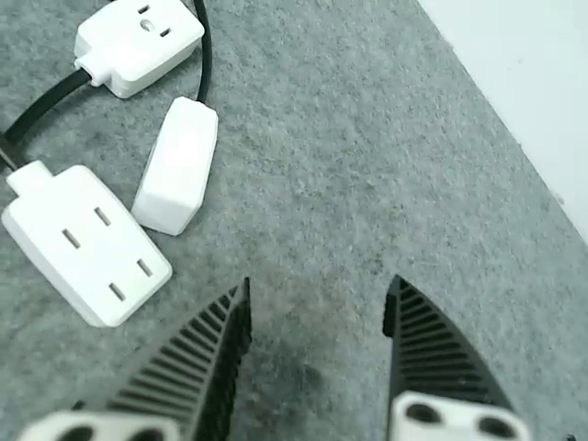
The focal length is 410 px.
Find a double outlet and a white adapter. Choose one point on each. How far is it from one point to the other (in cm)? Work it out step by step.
Double outlet: pixel (86, 244), depth ~ 13.2 cm
White adapter: pixel (176, 164), depth ~ 15.1 cm
Gap across the image ~ 3.6 cm
Depth gap = 15.1 - 13.2 = 1.9 cm
Distance = sqrt(gap across the image**2 + depth gap**2) = sqrt(3.6**2 + 1.9**2) = 4.1 cm
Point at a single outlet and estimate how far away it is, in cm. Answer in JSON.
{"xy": [137, 41], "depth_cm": 17.0}
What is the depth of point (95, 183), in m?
0.14
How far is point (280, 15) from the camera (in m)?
0.26
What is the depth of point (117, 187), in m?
0.17
